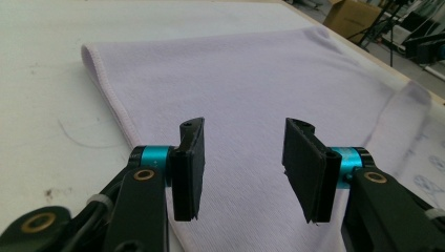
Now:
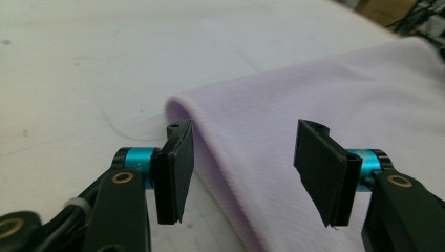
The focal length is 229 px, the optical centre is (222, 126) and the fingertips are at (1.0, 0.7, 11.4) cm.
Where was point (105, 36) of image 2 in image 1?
[66, 43]
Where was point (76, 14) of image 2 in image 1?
[36, 20]
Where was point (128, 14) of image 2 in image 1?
[92, 21]
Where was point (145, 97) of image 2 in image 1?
[102, 105]
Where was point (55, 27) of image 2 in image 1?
[11, 33]
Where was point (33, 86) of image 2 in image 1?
out of view
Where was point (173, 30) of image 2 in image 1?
[137, 39]
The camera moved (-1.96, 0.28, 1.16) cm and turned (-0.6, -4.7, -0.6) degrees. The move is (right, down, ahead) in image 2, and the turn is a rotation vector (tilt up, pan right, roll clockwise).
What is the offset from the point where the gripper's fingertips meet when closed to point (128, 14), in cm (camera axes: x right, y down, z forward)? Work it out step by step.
In image 1: (92, 21)
Lens distortion: small, but there's too little parallax to triangulate reliably
Estimated depth ≈ 25.0 cm
Right of the camera ≈ -10.4 cm
Down from the camera ≈ -12.4 cm
Offset = (right, down, depth) − fingertips = (-10.4, -12.4, 25.0) − (1.0, 0.7, 11.4) = (-11.4, -13.1, 13.6) cm
Between the fingers? no
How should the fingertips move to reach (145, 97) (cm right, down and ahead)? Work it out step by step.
In image 1: (102, 105)
Lens distortion: small
With the camera's turn undone = (102, 105) rotated by (0.6, 4.7, 0.6) degrees = (125, 102)
Parallax in x = 125 − 145 = -20 px
Pixels from centre = 125 − 222 = -97 px
Depth = (focal length × move right − pixels from centre × move ahead) ÷ parallax = (229 × (-1.96) − (-97) × 1.16) ÷ (-20) = (-448.84 − (-112.52)) ÷ (-20) = -336.32 ÷ (-20) = 16.8 cm
Right of the camera = (x − centre x) × depth ÷ focal length = (145 − 222) × 16.8 ÷ 229 = -5.6 cm
Down from the camera = (y − centre y) × depth ÷ focal length = (97 − 126) × 16.8 ÷ 229 = -2.1 cm
Offset = (right, down, depth) − fingertips = (-5.6, -2.1, 16.8) − (1.0, 0.7, 11.4) = (-6.6, -2.8, 5.4) cm
Between the fingers? no
